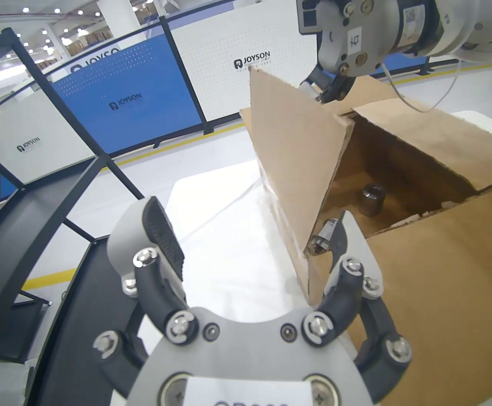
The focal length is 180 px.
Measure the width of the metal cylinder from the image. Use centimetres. 4.1
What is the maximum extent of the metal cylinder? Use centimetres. 6.3
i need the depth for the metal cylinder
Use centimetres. 32.0
